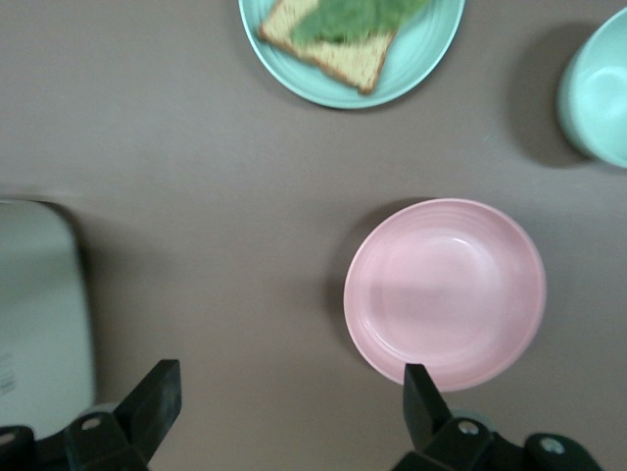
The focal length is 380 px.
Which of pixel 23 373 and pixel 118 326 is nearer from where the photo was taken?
pixel 23 373

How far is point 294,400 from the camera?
0.42 metres

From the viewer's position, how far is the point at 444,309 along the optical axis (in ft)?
1.32

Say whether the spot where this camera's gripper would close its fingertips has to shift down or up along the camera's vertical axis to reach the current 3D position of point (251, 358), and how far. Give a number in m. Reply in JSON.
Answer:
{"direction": "down", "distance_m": 0.067}

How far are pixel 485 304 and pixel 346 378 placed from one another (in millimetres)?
169

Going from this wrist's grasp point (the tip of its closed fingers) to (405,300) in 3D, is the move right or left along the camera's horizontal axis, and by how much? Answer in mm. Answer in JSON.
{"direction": "right", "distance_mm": 104}

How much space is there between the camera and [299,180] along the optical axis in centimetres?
38.0

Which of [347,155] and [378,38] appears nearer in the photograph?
[378,38]

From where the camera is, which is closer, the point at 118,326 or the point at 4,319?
the point at 4,319

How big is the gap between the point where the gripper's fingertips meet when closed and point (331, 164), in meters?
0.26

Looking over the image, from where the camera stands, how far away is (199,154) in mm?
377

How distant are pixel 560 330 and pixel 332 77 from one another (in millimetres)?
354

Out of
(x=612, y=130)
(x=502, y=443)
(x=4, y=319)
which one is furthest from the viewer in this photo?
(x=612, y=130)

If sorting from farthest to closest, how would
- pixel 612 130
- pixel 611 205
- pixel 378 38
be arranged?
pixel 611 205 → pixel 612 130 → pixel 378 38

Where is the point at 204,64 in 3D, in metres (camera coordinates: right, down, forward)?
(-0.108, -0.168, 0.362)

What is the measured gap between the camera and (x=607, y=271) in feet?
1.28

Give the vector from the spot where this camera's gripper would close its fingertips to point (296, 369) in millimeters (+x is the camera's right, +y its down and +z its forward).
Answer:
(-12, 79, 251)

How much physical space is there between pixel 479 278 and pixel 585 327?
0.425 feet

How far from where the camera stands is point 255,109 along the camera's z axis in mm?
369

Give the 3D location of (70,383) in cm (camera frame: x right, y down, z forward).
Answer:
(-24.1, 14.0, 36.7)

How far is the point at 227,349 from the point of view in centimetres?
41.2

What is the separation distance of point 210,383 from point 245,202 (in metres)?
0.20

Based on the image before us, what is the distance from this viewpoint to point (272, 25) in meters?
0.33

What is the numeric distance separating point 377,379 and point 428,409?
1.040 feet

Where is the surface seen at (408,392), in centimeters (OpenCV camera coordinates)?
(3.5, 5.8, 14.4)

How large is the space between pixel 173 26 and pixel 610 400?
0.60 metres

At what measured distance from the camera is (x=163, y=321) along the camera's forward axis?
1.336 feet
